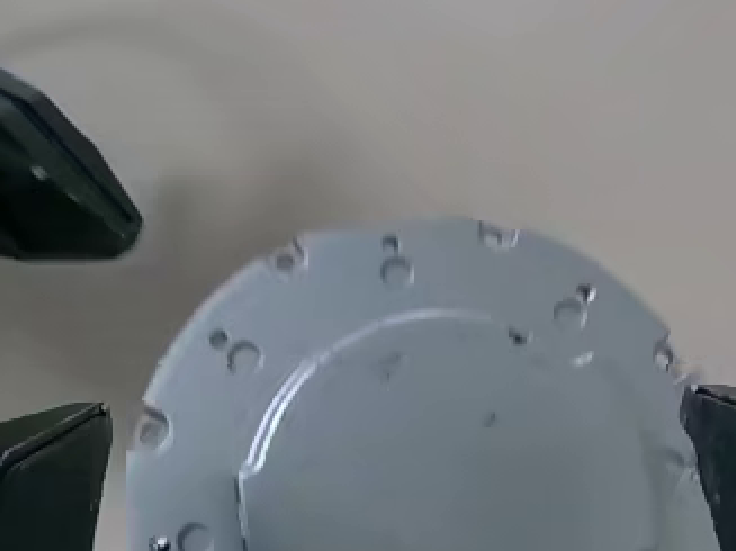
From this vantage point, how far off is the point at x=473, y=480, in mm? around 110 millimetres
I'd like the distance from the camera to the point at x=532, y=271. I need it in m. around 0.120 metres
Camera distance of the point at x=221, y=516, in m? around 0.107 metres
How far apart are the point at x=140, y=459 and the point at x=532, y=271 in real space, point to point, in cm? around 5.7 centimetres
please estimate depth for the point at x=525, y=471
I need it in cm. around 11.1 centimetres
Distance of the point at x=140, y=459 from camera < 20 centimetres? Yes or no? yes
